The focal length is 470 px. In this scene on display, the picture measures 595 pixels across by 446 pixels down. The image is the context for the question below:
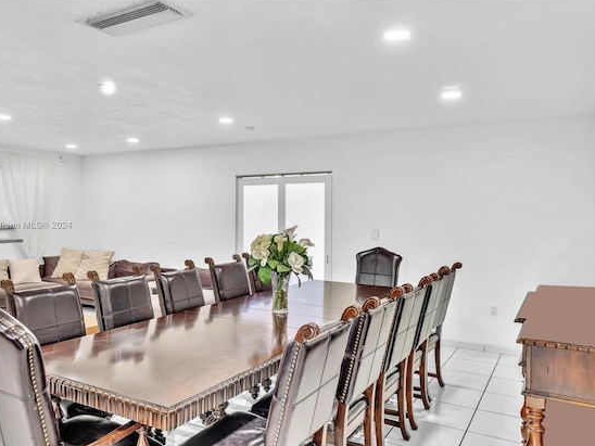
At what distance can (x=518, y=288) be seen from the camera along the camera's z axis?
5.20 metres

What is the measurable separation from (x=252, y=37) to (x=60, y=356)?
1992 millimetres

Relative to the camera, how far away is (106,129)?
18.7 ft

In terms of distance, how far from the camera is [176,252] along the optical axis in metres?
7.40

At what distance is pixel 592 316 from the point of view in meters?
2.11

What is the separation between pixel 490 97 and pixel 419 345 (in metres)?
2.25

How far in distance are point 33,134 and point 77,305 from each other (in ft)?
14.4

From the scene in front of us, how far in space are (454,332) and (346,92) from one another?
125 inches

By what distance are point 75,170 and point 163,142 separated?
2.51 m

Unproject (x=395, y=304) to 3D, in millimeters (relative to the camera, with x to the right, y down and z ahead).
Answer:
(511, 425, 2450)

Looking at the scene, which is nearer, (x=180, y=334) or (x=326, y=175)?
(x=180, y=334)

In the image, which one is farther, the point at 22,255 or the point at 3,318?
the point at 22,255

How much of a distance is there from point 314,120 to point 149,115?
5.80ft

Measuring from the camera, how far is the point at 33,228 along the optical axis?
7540 millimetres

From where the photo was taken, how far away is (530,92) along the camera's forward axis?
13.1 ft

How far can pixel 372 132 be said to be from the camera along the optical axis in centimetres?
589

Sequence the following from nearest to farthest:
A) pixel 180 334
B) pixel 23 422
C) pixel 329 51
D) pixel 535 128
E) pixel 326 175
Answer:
pixel 23 422 → pixel 180 334 → pixel 329 51 → pixel 535 128 → pixel 326 175

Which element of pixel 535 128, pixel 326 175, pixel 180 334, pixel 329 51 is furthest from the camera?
pixel 326 175

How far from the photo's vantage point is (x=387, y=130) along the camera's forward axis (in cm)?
575

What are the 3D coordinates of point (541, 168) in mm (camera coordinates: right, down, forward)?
(2606, -581, 5101)

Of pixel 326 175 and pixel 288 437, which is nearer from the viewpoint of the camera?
pixel 288 437

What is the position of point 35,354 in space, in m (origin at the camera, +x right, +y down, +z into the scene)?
(-0.89, 0.44, 1.55)

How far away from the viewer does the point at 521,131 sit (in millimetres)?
5175
